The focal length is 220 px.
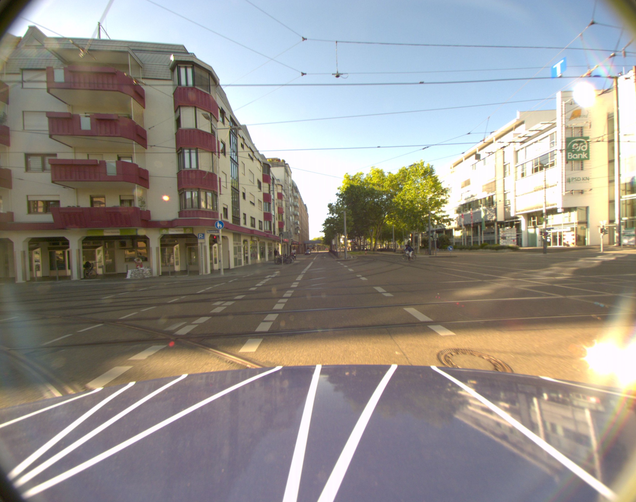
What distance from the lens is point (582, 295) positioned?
21.3 ft

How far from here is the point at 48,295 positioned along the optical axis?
402 inches

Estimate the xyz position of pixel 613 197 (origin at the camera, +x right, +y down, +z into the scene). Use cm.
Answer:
(4331, -817, 3286)

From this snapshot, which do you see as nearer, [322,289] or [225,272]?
[322,289]

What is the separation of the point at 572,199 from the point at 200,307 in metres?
53.9

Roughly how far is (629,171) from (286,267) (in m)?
50.0

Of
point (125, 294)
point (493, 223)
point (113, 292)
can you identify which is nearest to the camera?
point (125, 294)

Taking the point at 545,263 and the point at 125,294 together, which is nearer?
the point at 125,294

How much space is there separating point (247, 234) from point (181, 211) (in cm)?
867

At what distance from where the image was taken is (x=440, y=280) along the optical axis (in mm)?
9866

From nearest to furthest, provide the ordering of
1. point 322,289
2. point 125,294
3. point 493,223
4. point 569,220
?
point 322,289 → point 125,294 → point 569,220 → point 493,223

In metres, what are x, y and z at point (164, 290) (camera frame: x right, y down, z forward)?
(-7.27, 1.72, 10.48)

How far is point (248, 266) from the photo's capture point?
23770mm

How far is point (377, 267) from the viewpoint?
16934mm

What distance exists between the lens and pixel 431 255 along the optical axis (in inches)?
1141

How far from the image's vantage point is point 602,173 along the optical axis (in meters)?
35.6

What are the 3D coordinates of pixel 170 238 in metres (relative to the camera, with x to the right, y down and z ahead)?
(-11.84, -1.23, 17.83)

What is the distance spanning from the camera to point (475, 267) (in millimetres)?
14288

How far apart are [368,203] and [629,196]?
38042 millimetres

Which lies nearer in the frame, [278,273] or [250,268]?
[278,273]

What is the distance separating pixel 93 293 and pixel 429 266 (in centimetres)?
1891

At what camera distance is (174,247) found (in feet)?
63.1

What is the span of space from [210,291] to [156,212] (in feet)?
32.7
